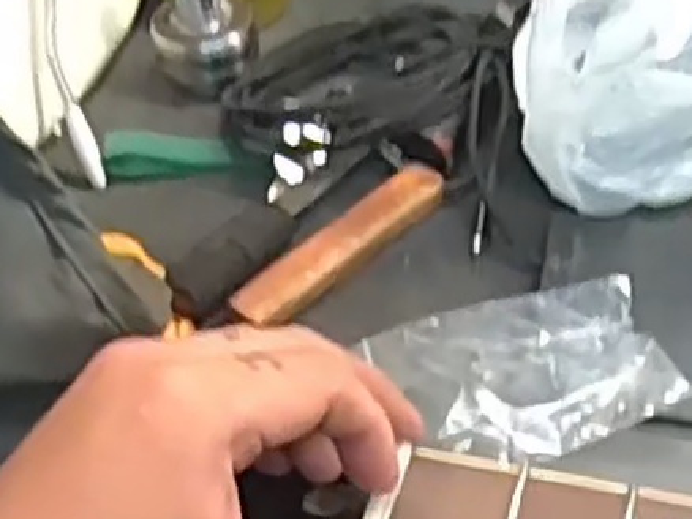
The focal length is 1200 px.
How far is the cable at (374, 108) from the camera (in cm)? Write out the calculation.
Edge pixels: (221, 117), (512, 117)
Actual size ≈ 13.8 cm
Size in pixels = 512 - 221 = 291 px
Distance = focal length * actual size / size in pixels = 1200 * 13.8 / 291 = 56.9 cm
